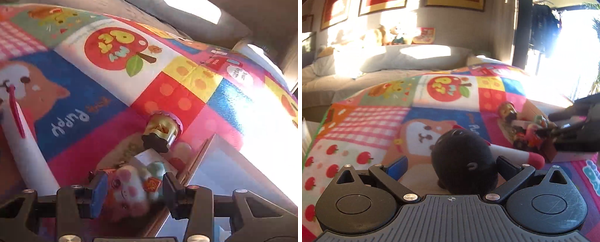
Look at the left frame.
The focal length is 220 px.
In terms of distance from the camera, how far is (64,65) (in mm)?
353

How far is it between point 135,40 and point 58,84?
0.601ft

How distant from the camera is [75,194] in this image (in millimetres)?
85

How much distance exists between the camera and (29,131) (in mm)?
200

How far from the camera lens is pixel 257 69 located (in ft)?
1.780

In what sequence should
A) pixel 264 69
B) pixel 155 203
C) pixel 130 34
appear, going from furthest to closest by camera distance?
1. pixel 264 69
2. pixel 130 34
3. pixel 155 203

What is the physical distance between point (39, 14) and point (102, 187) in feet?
1.605

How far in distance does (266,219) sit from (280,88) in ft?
1.872

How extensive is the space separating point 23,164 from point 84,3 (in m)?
1.017

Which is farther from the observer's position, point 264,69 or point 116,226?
point 264,69

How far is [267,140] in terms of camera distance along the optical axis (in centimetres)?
36.9

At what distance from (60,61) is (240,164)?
33.5 cm

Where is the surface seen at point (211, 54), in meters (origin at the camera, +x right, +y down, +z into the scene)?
(0.177, -0.186, 0.574)

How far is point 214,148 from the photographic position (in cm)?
28.3

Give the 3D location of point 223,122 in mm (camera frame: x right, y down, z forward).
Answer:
(128, 2, 360)

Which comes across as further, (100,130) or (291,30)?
(291,30)

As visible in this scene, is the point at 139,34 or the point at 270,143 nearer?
the point at 270,143

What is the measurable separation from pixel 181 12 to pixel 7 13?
1020mm

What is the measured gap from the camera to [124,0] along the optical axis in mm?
1259

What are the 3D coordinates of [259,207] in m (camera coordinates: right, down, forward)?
(0.044, 0.033, 0.072)

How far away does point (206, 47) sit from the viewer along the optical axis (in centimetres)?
64.1

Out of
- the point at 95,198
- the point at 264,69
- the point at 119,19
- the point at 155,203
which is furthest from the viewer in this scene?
the point at 264,69

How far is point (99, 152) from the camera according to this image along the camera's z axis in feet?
0.834
